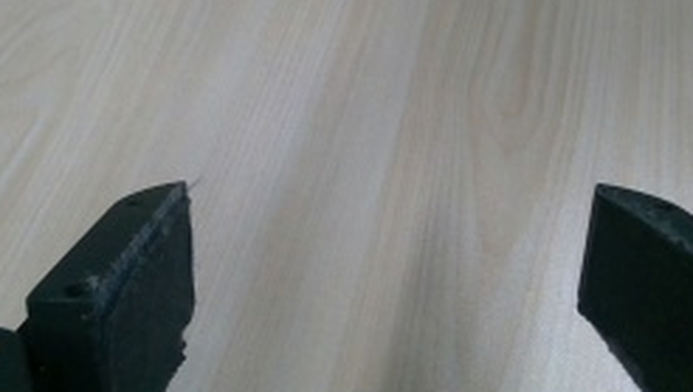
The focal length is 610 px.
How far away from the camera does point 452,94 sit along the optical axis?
0.21 meters

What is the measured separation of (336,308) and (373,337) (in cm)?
1.3

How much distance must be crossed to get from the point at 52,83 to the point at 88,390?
0.577 feet

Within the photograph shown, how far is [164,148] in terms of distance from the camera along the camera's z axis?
0.656 ft

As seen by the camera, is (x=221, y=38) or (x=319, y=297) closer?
(x=319, y=297)

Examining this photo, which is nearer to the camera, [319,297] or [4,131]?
[319,297]

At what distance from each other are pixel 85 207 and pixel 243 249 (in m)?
0.05

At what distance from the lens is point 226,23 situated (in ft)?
0.74

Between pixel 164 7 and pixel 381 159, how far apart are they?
10.9 cm

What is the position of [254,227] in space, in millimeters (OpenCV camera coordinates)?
(-28, 9, 184)

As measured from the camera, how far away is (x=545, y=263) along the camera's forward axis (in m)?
0.18

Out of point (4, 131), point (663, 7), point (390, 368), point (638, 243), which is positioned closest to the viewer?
point (638, 243)

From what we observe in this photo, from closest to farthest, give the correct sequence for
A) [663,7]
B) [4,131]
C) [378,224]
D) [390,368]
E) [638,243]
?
[638,243] < [390,368] < [378,224] < [4,131] < [663,7]

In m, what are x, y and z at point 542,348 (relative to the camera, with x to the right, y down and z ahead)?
(0.052, 0.041, 0.164)

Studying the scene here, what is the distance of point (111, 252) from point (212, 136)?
12.8 cm

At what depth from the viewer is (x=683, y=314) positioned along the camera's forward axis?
3.10 inches

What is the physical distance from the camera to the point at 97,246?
0.08m

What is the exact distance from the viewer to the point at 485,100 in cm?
20.6

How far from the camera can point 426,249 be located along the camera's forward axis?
180 millimetres

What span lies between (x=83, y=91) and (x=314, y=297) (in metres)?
0.11

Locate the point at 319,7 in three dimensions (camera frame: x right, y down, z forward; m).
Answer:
(-0.010, -0.072, 0.230)

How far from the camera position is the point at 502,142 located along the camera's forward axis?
19.7 centimetres

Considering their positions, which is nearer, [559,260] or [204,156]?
[559,260]
